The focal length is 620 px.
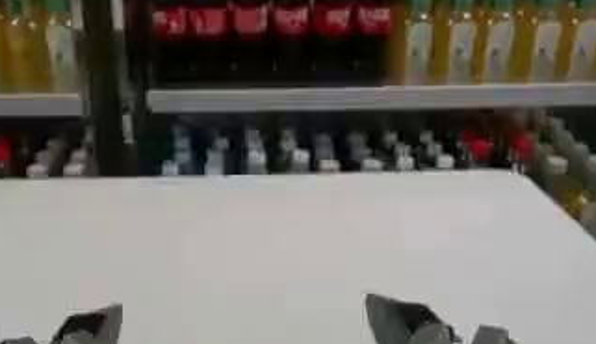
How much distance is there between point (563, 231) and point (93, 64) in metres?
0.729

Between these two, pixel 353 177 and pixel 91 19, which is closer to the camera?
pixel 353 177

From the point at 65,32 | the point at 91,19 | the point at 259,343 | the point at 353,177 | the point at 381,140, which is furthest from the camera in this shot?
the point at 381,140

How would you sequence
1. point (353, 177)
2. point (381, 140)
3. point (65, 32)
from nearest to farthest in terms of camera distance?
point (353, 177)
point (65, 32)
point (381, 140)

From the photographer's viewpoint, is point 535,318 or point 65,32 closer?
point 535,318

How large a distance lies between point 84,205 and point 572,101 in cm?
92.3

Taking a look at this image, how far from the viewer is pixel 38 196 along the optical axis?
565 millimetres

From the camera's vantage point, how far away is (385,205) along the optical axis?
58.0cm

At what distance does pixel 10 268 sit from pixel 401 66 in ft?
2.719

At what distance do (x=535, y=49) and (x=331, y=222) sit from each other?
2.457 ft

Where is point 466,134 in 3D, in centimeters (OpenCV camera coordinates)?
(33.3, -7.3, 126.9)

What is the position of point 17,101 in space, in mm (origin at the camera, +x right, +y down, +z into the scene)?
(-498, -125, 1048)

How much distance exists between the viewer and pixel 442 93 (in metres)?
1.129

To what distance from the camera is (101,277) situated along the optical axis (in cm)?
45.2

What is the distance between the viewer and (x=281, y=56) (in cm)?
111.0

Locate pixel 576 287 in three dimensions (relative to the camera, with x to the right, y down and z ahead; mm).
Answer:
(203, 85, 472)

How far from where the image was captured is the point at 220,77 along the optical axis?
1.111 metres

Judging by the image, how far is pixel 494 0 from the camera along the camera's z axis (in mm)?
1102

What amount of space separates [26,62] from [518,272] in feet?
2.985

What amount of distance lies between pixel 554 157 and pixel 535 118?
0.623 feet

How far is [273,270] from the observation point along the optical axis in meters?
0.473

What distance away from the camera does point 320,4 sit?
1077 mm

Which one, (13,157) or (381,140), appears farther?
(381,140)
